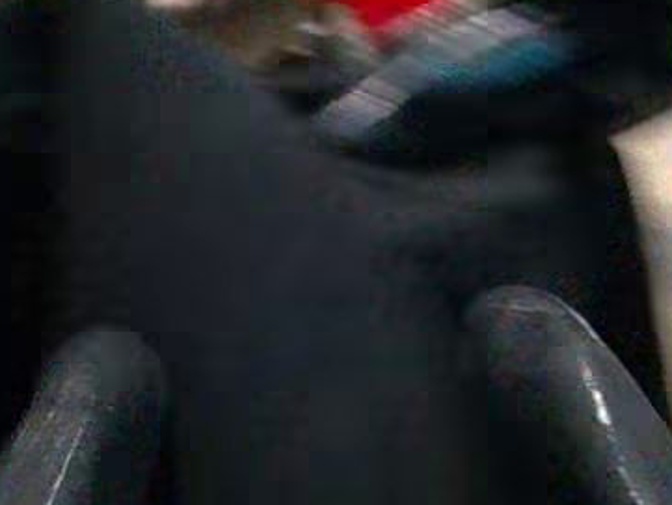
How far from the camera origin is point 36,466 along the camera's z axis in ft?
0.21

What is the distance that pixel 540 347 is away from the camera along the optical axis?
84 mm

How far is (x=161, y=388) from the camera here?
0.09m

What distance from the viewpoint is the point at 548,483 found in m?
0.07

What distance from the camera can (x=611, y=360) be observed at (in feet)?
0.27

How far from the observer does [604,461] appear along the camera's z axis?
6.8cm

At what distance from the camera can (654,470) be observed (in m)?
0.07

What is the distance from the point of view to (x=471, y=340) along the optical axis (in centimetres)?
9.5

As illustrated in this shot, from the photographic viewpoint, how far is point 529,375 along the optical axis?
82mm
